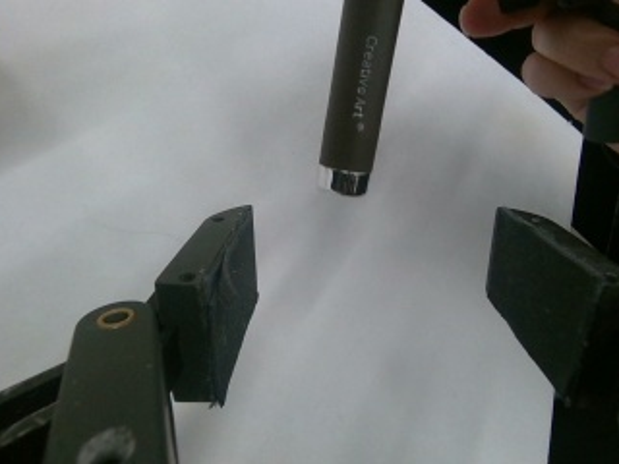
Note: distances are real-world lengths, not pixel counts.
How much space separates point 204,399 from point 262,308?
94 millimetres

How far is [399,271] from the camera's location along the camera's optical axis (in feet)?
0.705

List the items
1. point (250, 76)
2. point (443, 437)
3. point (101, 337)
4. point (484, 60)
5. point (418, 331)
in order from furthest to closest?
point (484, 60), point (250, 76), point (418, 331), point (443, 437), point (101, 337)

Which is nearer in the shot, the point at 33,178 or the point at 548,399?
the point at 33,178

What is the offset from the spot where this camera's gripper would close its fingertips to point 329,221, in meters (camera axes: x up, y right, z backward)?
(0.007, -0.005, -0.102)

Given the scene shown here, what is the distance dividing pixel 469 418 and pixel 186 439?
124 millimetres

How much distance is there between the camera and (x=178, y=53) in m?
0.228

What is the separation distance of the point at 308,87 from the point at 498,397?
20.2 centimetres

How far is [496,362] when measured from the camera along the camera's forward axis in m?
0.211

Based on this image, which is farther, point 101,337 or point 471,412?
point 471,412

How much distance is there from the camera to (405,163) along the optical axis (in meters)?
0.260

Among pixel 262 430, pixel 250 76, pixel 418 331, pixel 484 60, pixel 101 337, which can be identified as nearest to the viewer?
pixel 101 337

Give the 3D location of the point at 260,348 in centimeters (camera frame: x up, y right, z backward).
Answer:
(-4.6, -1.9, -16.5)

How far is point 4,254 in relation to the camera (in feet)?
0.479

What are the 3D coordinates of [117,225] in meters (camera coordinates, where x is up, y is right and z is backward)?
(0.003, -0.074, -0.166)

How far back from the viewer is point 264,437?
0.490 ft

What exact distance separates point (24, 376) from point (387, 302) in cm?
14.4

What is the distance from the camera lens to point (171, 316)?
0.248ft

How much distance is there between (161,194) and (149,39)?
9.8 cm

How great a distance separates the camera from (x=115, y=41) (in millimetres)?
213

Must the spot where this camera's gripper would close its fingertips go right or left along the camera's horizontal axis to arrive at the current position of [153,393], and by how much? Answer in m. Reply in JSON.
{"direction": "left", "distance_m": 0.035}

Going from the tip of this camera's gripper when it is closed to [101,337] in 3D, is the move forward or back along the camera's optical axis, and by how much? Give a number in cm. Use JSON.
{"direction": "back", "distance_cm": 4.5}

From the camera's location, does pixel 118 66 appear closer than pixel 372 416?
No

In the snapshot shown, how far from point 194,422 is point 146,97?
0.147 metres

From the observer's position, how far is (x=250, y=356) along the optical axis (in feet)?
0.532

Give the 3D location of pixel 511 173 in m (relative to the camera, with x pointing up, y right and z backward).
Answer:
(0.044, 0.152, -0.307)

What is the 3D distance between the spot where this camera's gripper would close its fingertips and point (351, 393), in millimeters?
88
